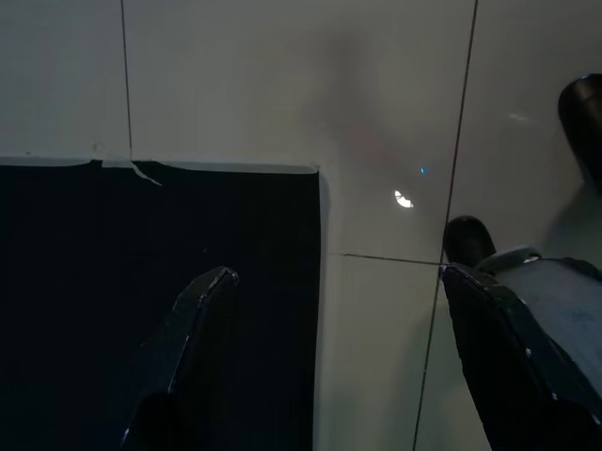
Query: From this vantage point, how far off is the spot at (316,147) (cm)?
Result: Roughly 60.4 centimetres.
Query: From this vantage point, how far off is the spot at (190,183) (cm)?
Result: Roughly 63.5 centimetres.
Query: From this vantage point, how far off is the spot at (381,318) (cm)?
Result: Roughly 63.3 centimetres.
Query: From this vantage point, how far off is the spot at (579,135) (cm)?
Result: Roughly 54.7 centimetres.
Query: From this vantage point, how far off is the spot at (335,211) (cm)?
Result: Roughly 61.4 centimetres.
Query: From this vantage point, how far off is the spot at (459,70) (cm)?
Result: Roughly 56.6 centimetres.
